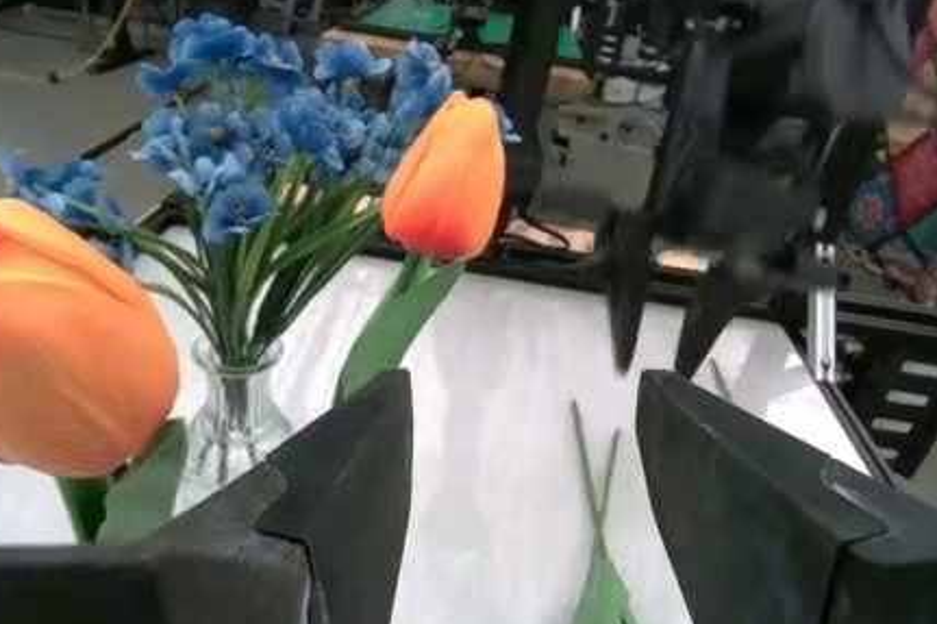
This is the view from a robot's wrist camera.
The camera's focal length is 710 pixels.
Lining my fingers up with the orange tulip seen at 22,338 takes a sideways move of 6.4 cm left.
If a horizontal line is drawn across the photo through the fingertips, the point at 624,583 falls below it.
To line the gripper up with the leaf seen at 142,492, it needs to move 6.8 cm left.
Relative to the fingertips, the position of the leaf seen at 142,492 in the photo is lower.
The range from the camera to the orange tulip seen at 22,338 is 8.5 cm.
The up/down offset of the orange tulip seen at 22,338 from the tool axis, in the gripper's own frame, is 2.0 cm up.
